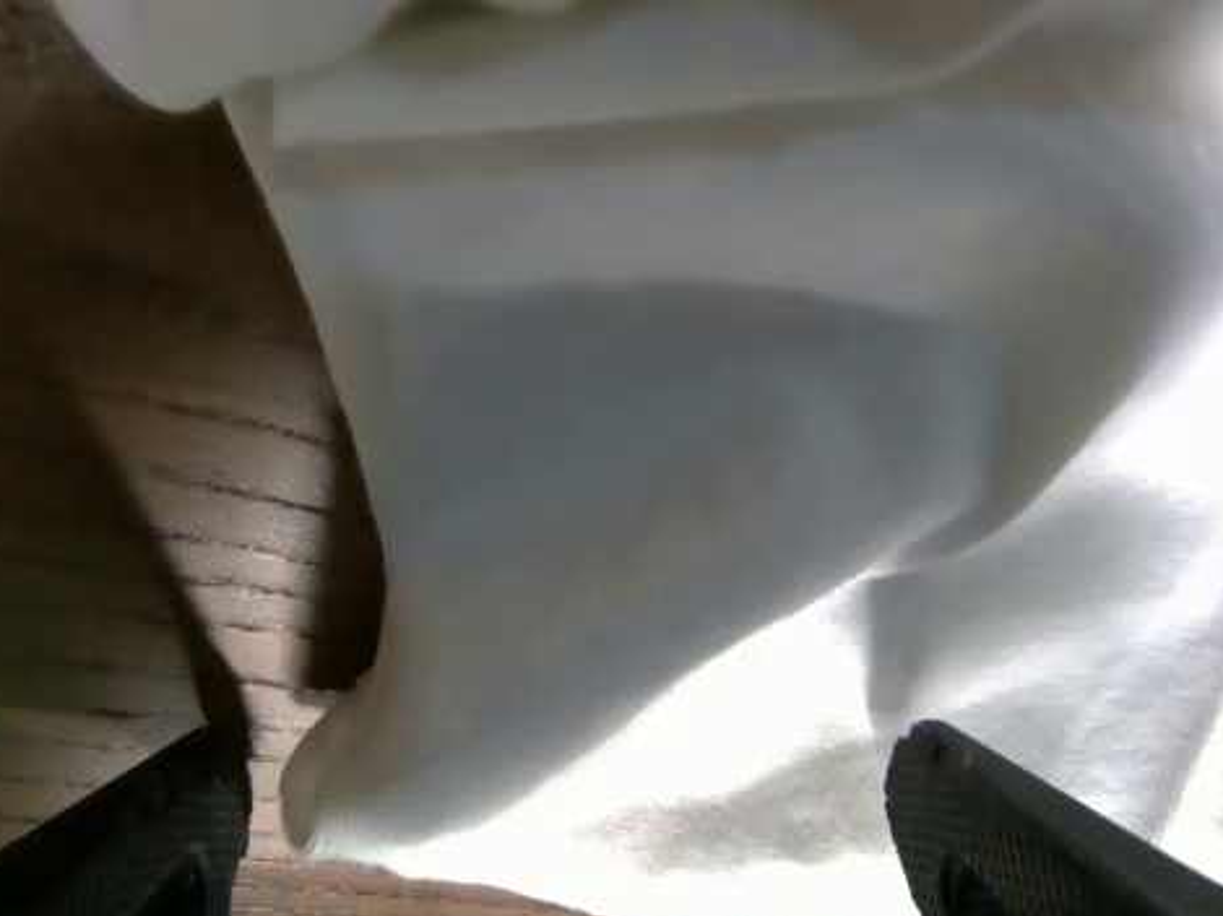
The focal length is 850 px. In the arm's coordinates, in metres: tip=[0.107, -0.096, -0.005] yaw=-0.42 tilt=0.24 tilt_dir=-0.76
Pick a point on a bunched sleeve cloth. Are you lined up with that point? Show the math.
Bunched sleeve cloth: pixel (776, 391)
Where the gripper would land: (563, 768)
Error right in the picture ≈ 0.020 m
Error up in the picture ≈ 0.044 m
Picture right, in the arm's axes = (cos(yaw), sin(yaw)) = (cos(-0.42), sin(-0.42)) = (0.913, -0.408)
Picture up, in the arm's axes = (-sin(yaw), cos(yaw)) = (0.408, 0.913)
Move = error right · picture right + error up · picture up = 0.020 · (0.913, -0.408) + 0.044 · (0.408, 0.913) = (0.036, 0.032) m
Target = tip + move = (0.107, -0.096) + (0.036, 0.032) = (0.143, -0.064) m
Length of the move = √(0.036² + 0.032²) = 0.048 m
Lined up (within 0.02 m)? 0.048 ≥ 0.02, so no
